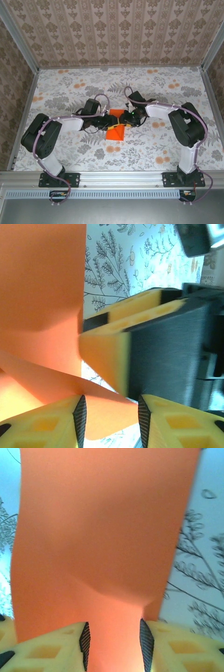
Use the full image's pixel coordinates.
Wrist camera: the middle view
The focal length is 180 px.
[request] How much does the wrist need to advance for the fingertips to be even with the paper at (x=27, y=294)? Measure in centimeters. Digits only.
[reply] 3.1
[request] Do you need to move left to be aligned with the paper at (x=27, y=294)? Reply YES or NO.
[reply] YES.
